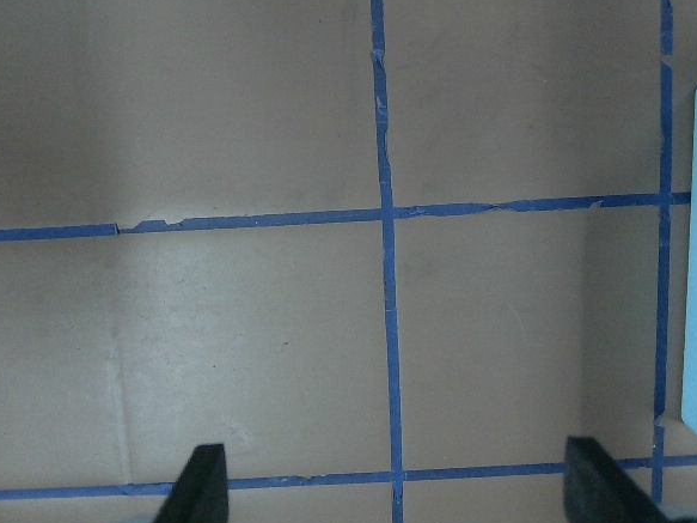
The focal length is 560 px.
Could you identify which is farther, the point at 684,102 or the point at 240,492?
the point at 240,492

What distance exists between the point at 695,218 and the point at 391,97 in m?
0.276

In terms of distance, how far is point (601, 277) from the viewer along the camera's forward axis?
484 mm

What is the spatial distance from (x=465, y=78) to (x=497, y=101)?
0.108ft

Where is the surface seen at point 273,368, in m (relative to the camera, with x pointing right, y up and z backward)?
(-0.067, -0.095, -0.498)

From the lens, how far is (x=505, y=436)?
0.509 m

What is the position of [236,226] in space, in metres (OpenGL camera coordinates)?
(-0.096, 0.030, -0.476)

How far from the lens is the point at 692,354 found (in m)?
0.480

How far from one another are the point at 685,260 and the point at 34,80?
0.572 m

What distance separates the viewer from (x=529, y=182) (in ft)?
1.543

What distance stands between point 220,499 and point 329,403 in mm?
370

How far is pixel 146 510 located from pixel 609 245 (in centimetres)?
48.2

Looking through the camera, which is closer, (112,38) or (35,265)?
(112,38)

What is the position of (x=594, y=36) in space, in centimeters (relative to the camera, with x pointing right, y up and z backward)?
(20.1, 18.4, -45.0)

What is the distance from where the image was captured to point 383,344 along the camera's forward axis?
49.5 cm

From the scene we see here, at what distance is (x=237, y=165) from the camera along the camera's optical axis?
0.467m

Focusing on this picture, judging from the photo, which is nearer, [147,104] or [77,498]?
[147,104]

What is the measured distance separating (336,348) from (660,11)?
1.277 feet

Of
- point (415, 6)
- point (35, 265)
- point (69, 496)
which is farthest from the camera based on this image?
point (69, 496)

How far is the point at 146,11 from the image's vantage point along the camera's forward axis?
445 mm

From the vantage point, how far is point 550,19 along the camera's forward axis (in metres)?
0.447

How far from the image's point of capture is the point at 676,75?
0.455m

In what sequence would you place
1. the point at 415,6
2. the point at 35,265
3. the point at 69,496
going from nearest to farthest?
the point at 415,6 → the point at 35,265 → the point at 69,496
